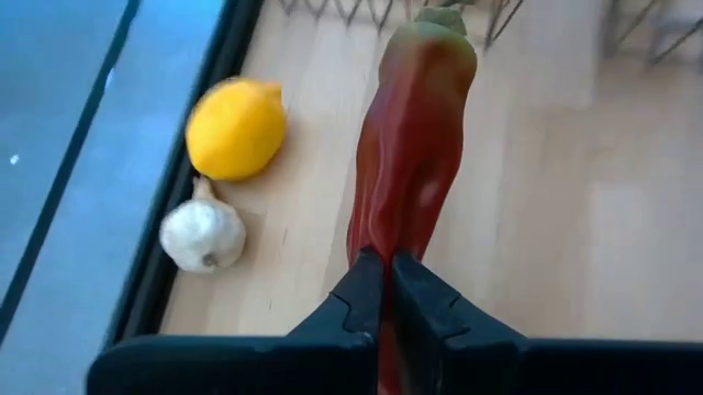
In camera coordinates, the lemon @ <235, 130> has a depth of 20.5 cm.
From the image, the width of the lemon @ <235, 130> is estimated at 5.8 cm.
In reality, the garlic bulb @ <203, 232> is 4.1 cm wide.
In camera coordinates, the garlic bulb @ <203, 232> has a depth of 19.2 cm.
